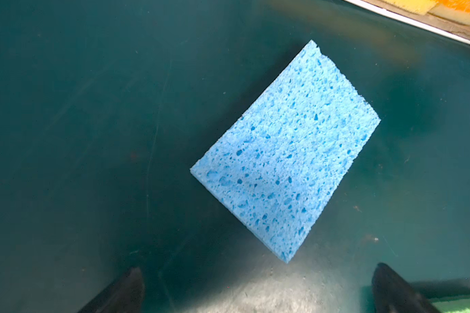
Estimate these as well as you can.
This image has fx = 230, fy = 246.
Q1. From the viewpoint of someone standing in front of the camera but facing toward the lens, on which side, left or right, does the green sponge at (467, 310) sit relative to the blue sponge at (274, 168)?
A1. left

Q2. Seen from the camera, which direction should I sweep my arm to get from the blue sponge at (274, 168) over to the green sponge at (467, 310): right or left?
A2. right

